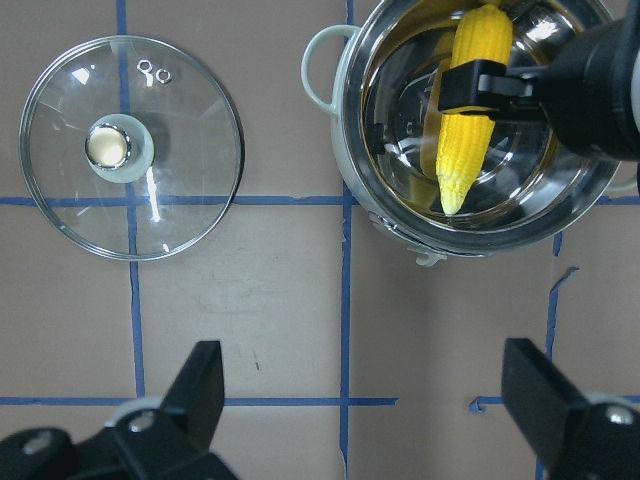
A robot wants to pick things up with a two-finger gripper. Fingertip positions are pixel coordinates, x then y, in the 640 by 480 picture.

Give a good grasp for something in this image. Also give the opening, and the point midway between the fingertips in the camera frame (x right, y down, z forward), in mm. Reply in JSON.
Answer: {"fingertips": [[91, 112], [142, 186]], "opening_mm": 87, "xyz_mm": [-212, -90, 471]}

